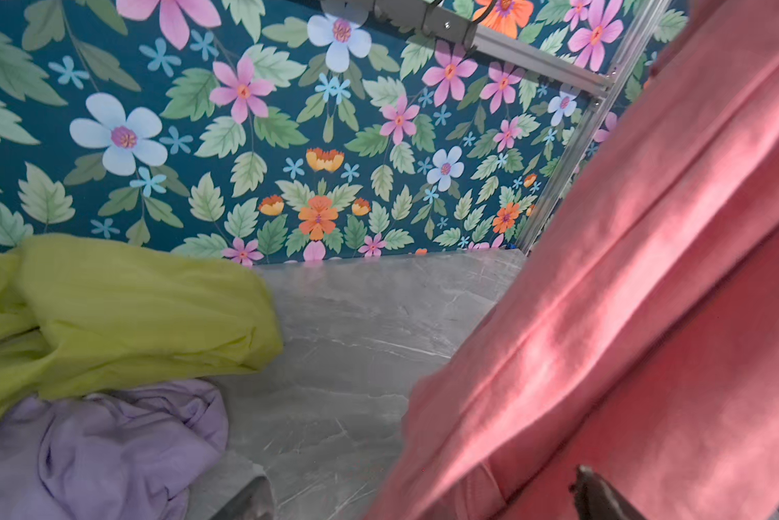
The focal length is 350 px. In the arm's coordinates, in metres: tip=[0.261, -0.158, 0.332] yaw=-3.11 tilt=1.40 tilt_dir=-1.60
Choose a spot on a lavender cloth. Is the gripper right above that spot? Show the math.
Lavender cloth: at (74, 482)
Spot straight below the gripper: below the picture
Offset right in the picture ≈ -0.212 m
Offset up in the picture ≈ 0.096 m
Picture right, in the arm's axes = (cos(yaw), sin(yaw)) = (cos(-3.11), sin(-3.11)) = (-1.000, -0.032)
Picture up, in the arm's axes = (-sin(yaw), cos(yaw)) = (0.032, -1.000)
Move = offset right * picture right + offset up * picture up = -0.212 * (-1.000, -0.032) + 0.096 * (0.032, -1.000) = (0.215, -0.089) m
New position = tip + move = (0.261, -0.158) + (0.215, -0.089) = (0.476, -0.247) m
Distance to move = sqrt(0.215^2 + (-0.089)^2) = 0.233 m
Lined up (within 0.02 m)? 0.233 >= 0.02, so no
